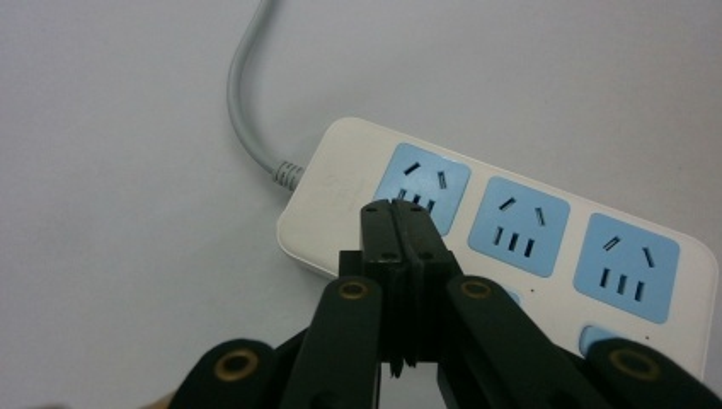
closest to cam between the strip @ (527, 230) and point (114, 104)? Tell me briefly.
The strip @ (527, 230), I think.

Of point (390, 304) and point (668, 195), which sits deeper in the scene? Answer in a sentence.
That's point (668, 195).

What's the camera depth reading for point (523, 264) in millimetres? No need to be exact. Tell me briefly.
145 millimetres or so.

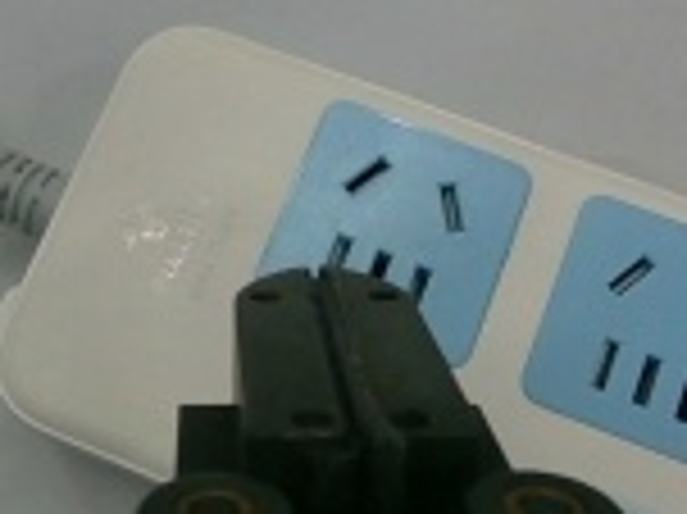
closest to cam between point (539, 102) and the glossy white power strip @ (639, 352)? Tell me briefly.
The glossy white power strip @ (639, 352), I think.

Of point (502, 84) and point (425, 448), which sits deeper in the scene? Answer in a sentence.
That's point (502, 84).

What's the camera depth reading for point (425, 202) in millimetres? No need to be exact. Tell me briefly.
156 millimetres or so.

